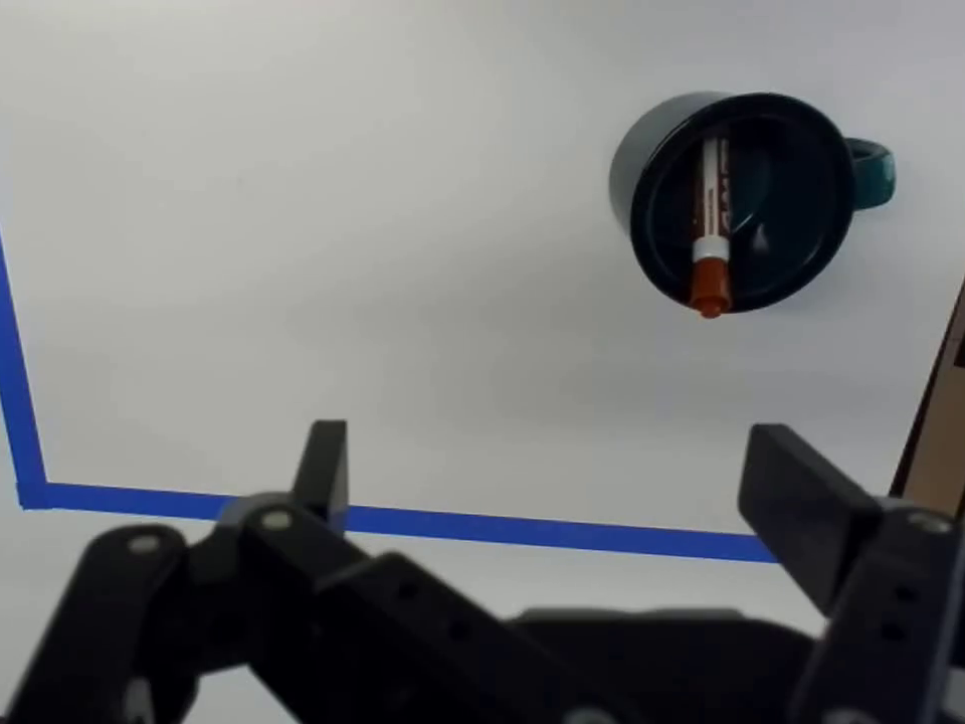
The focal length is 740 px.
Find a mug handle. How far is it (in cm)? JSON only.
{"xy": [870, 154], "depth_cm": 35.4}
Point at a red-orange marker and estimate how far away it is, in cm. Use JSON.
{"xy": [709, 280], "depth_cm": 35.5}
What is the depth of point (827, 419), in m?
0.488
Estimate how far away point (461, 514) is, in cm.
54.7
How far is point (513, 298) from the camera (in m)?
0.473
